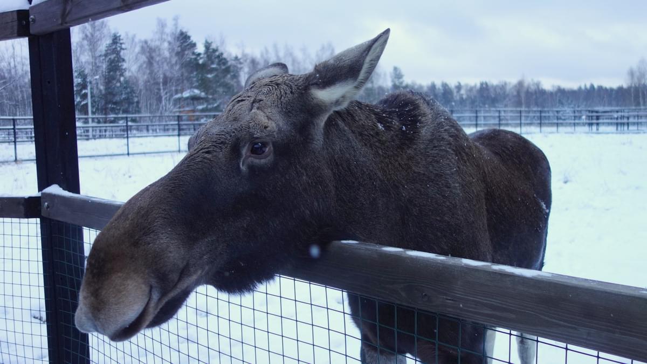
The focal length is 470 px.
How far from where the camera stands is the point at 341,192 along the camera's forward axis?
2.51 meters

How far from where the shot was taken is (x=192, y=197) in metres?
1.94

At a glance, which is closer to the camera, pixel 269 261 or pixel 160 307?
pixel 160 307

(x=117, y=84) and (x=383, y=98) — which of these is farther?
(x=117, y=84)

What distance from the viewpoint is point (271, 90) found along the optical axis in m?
2.45

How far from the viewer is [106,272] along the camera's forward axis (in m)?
1.67

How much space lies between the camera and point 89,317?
1.66m

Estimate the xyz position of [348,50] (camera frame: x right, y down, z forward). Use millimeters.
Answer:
(121, -633, 2289)

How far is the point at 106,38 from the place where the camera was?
37.1 feet

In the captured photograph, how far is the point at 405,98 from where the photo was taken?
3271 millimetres

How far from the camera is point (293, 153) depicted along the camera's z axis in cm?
230

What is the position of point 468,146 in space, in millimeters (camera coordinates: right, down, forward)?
(1002, -243, 3281)

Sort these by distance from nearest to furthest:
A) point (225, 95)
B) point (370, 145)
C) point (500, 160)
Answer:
point (370, 145), point (500, 160), point (225, 95)

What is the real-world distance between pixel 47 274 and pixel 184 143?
59.7 ft

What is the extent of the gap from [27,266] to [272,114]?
21.6 ft

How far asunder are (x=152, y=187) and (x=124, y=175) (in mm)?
12051

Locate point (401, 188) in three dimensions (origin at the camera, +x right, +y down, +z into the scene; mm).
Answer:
(449, 37, 2732)

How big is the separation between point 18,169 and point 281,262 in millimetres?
6608

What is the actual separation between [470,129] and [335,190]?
29.8 meters

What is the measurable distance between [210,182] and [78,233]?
2.35 metres

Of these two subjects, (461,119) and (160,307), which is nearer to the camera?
(160,307)

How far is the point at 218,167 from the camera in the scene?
2.05 m

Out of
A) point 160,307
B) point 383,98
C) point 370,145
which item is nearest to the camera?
point 160,307
